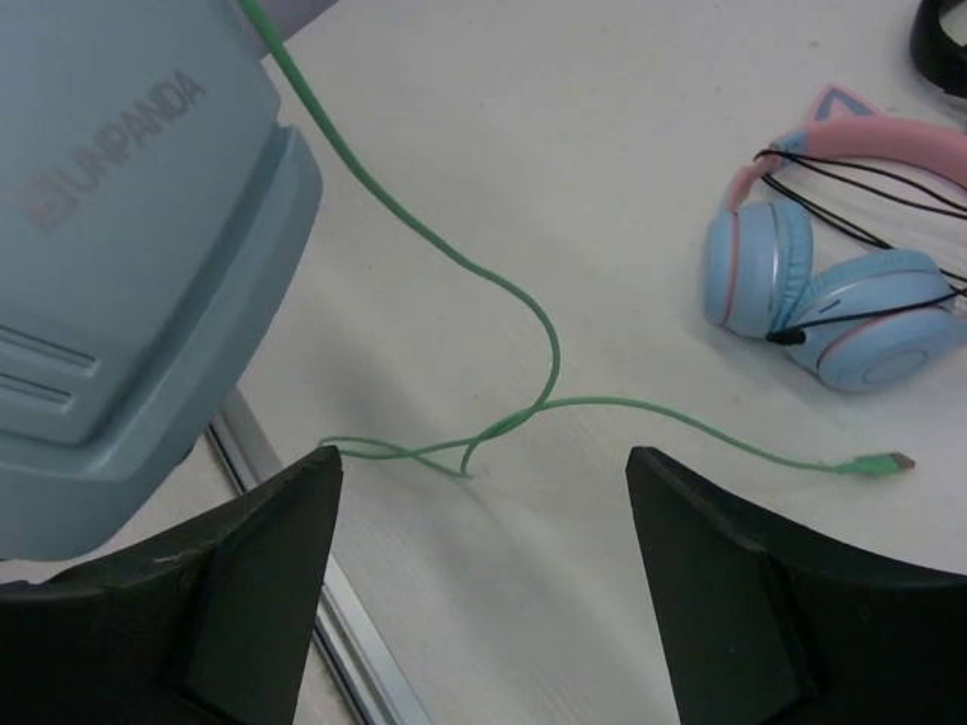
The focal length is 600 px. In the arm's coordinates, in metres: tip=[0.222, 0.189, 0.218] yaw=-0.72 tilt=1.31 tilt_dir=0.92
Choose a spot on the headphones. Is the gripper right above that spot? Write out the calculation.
Headphones: at (868, 323)
Where the gripper would land: (594, 573)
Gap right in the picture ≈ 0.156 m
Gap up in the picture ≈ 0.104 m
Picture right, in the arm's axes = (cos(yaw), sin(yaw)) = (cos(-0.72), sin(-0.72)) = (0.752, -0.659)
Picture up, in the arm's axes = (-sin(yaw), cos(yaw)) = (0.659, 0.752)
Move = gap right · picture right + gap up · picture up = 0.156 · (0.752, -0.659) + 0.104 · (0.659, 0.752) = (0.186, -0.025) m
Goal = tip + move = (0.222, 0.189) + (0.186, -0.025) = (0.408, 0.164) m
Distance to move = √(0.186² + (-0.025)²) = 0.188 m
Lined up (within 0.02 m)? 0.188 ≥ 0.02, so no
